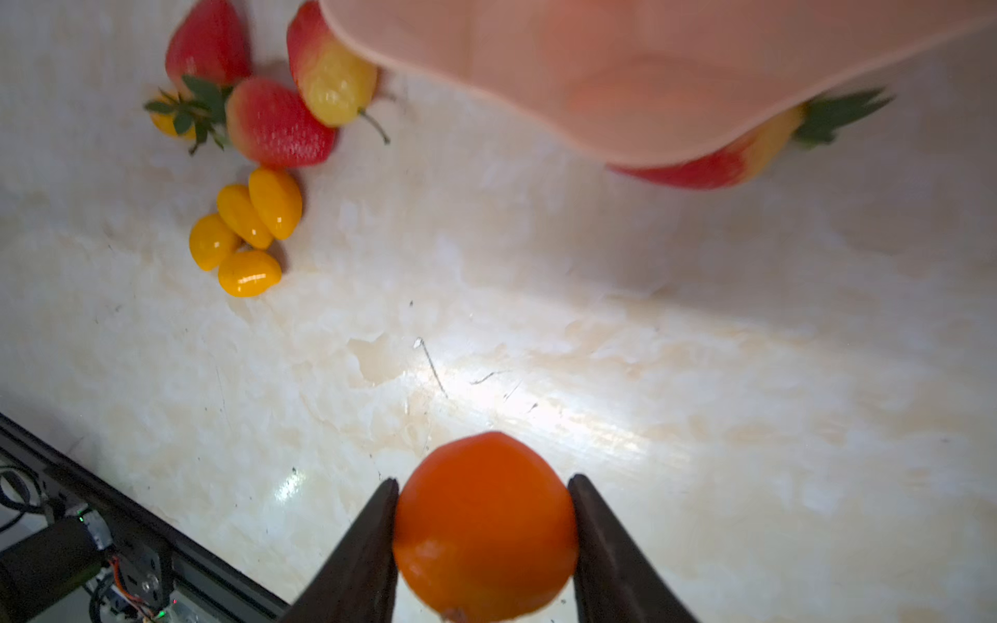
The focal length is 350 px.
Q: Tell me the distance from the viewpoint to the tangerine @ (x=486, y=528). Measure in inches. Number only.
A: 2.9
